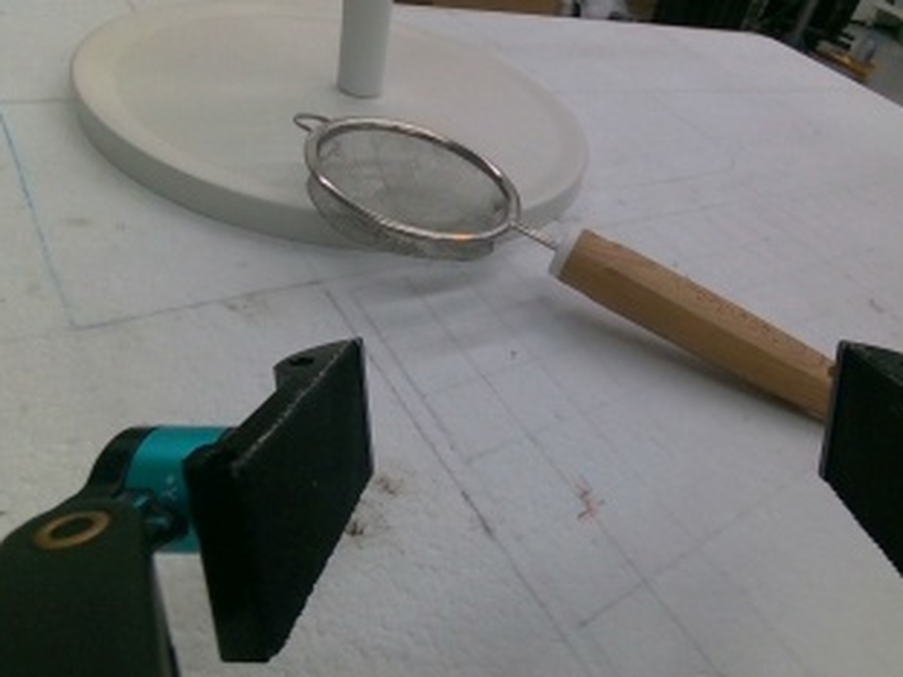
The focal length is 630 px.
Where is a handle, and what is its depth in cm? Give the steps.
Location: (701, 318)
Opposite edges: (683, 348), (712, 294)
Apparent span = sqrt((712 - 683)^2 + (348 - 294)^2) = 61 px
Actual span ≈ 2.0 cm
Distance from the camera = focal length * actual span / apparent span = 630 * 2.0 / 61 = 20.7 cm
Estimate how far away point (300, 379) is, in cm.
8.3
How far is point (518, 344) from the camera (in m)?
0.199
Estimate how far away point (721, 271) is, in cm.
26.6
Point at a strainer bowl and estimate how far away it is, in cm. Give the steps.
Location: (407, 187)
Opposite edges: (310, 174), (517, 204)
Apparent span = sqrt((517 - 310)^2 + (204 - 174)^2) = 209 px
Actual span ≈ 7.0 cm
Distance from the camera = focal length * actual span / apparent span = 630 * 7.0 / 209 = 21.1 cm
